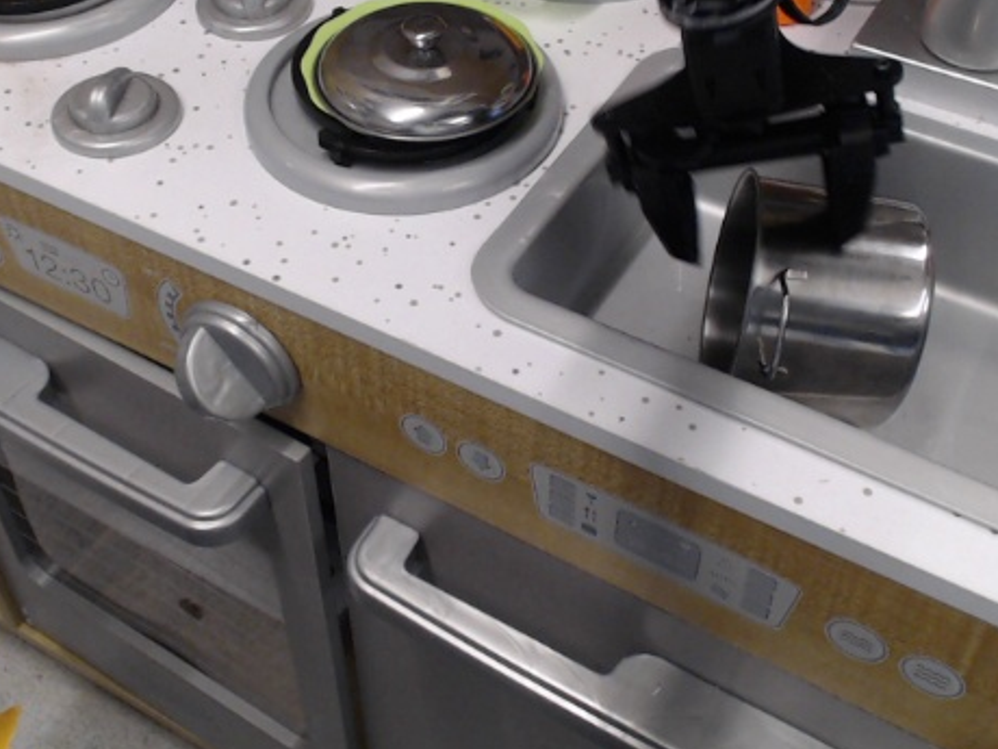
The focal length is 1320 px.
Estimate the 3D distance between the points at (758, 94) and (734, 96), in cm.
0.8
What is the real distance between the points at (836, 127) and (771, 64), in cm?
4.3
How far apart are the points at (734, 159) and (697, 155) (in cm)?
1.3
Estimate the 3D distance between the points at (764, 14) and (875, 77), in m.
0.057
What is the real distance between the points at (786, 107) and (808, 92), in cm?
1.0
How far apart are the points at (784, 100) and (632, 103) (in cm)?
5.3
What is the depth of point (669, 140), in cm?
47.1
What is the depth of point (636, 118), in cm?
45.6
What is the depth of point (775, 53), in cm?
42.4
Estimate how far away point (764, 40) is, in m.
0.419
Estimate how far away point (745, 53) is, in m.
0.423
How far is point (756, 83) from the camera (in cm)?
43.3
